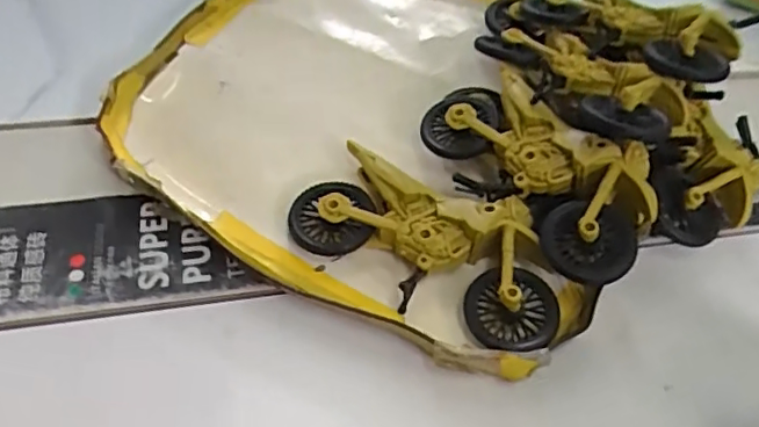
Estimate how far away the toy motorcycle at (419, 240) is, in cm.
29.0
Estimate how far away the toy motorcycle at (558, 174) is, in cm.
30.4
